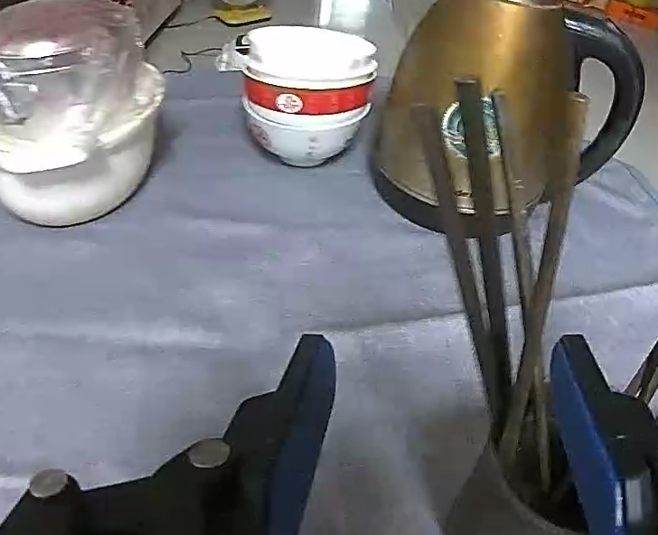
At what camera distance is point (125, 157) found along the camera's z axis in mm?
396

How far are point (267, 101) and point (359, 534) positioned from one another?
12.73 inches

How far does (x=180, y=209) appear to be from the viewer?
440mm

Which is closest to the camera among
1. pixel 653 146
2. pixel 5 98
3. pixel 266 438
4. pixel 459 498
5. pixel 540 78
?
pixel 266 438

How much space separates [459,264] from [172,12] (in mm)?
2517

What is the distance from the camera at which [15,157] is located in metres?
0.340

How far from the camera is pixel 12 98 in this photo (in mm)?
322

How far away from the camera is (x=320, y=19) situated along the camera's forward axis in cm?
258.4

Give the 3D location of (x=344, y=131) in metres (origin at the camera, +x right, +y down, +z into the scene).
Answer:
(0.012, -0.113, 0.456)

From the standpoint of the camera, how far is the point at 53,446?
28.2 centimetres

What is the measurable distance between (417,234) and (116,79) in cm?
26.2

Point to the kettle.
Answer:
[490, 80]

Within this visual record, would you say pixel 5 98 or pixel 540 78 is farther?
pixel 540 78

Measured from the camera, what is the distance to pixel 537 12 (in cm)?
34.0

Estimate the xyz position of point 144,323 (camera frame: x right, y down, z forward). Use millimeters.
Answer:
(-123, 38, 354)

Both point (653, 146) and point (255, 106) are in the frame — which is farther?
point (653, 146)

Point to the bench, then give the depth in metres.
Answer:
[97, 337], 0.342 metres

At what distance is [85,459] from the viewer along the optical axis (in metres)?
0.279

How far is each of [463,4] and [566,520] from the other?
33.1cm
